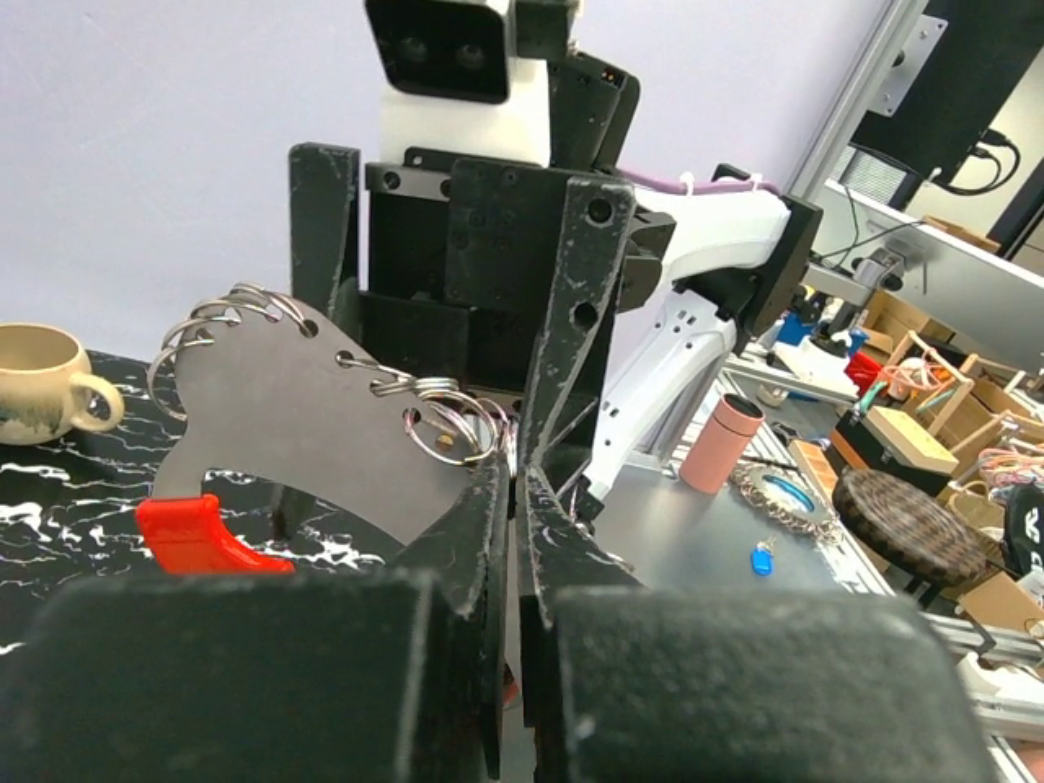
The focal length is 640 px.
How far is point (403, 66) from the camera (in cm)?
19.5
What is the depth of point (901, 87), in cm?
80.7
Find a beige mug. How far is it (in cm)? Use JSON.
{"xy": [49, 382], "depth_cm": 54.1}
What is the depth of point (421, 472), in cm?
14.5
